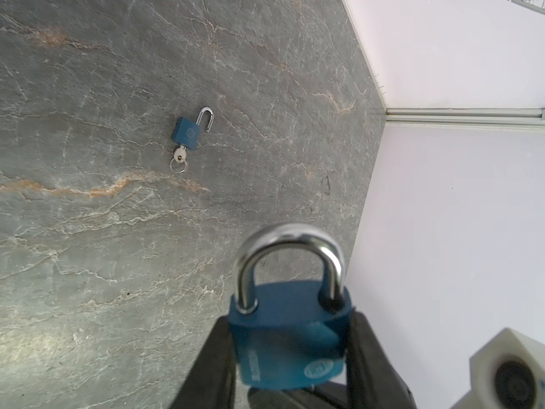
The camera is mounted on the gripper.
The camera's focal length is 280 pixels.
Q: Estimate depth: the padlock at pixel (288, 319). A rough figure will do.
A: 9 centimeters.
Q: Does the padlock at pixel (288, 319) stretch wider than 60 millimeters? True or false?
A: False.
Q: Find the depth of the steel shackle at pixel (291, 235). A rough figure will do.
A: 8 centimeters.
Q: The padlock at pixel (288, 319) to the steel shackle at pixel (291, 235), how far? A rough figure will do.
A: 3 centimeters.
